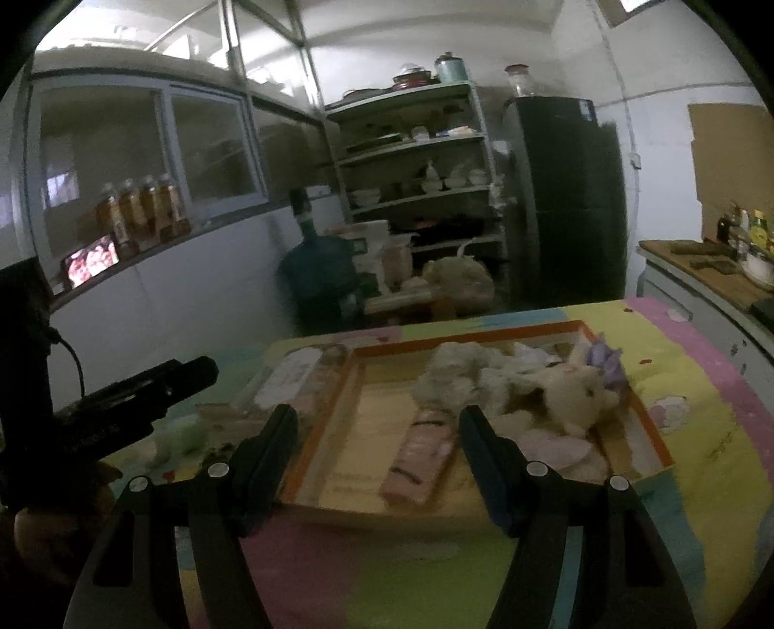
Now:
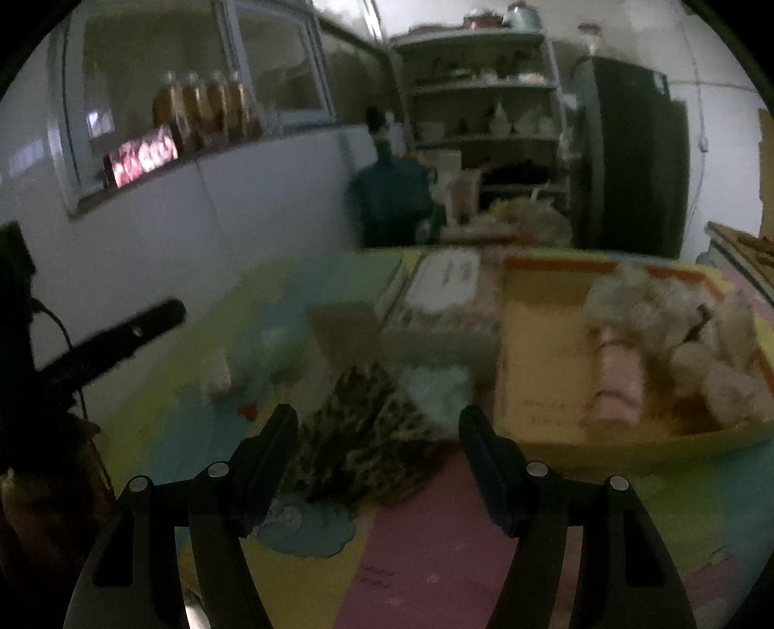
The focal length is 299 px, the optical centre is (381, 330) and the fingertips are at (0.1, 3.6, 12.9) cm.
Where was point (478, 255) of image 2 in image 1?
[321, 353]
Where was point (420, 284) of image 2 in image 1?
[268, 382]
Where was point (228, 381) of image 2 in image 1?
[154, 453]
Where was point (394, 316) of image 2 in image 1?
[243, 411]
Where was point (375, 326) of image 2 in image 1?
[235, 417]
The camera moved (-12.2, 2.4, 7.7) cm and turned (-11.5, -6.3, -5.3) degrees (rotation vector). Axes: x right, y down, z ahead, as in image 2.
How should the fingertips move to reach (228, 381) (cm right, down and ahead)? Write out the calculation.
In image 1: (154, 453)
Lens distortion: too large to triangulate
Estimated depth ≈ 24.1 cm
Right of the camera ≈ -13.8 cm
Down from the camera ≈ 4.6 cm
Offset = (right, down, depth) - fingertips = (-13.8, 4.6, 24.1) - (0.1, 3.6, 12.9) = (-13.9, 1.0, 11.2) cm
Between the fingers? no
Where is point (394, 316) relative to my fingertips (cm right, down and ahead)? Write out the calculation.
In image 1: (243, 411)
Lens distortion: too large to triangulate
Estimated depth ≈ 21.7 cm
Right of the camera = (x - centre x) * depth / focal length = (394 - 381) * 21.7 / 299 = 0.9 cm
Down from the camera = (y - centre y) * depth / focal length = (316 - 330) * 21.7 / 299 = -1.0 cm
Offset = (right, down, depth) - fingertips = (0.9, -1.0, 21.7) - (0.1, 3.6, 12.9) = (0.8, -4.6, 8.8) cm
Between the fingers? no
